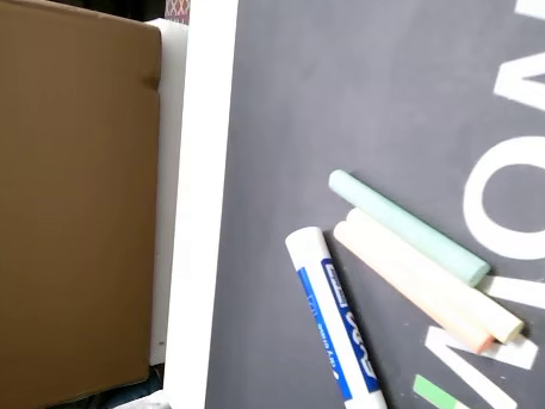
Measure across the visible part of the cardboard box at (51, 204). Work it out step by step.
Physical size ~ 40.2 cm
Edge pixels: (51, 4), (51, 403)
Size in the image = 403 - 4 = 399 px
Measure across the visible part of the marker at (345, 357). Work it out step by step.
Physical size ~ 1.6 cm
Edge pixels: (331, 363), (365, 350)
Size in the image = sqrt((365 - 331)**2 + (363 - 350)**2) = 36 px
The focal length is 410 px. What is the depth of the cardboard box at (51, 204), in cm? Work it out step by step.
Depth = focal length * physical size / size in the image = 410 * 40.2 / 399 = 41.3 cm
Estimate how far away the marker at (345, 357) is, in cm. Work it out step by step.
Depth = focal length * physical size / size in the image = 410 * 1.6 / 36 = 18.2 cm
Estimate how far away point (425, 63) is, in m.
0.156
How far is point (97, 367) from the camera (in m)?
0.482
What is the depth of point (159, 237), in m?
0.466
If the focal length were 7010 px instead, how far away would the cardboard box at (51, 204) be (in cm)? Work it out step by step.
Depth = focal length * physical size / size in the image = 7010 * 40.2 / 399 = 706.3 cm
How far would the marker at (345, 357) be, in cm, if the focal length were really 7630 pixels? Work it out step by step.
Depth = focal length * physical size / size in the image = 7630 * 1.6 / 36 = 339.1 cm
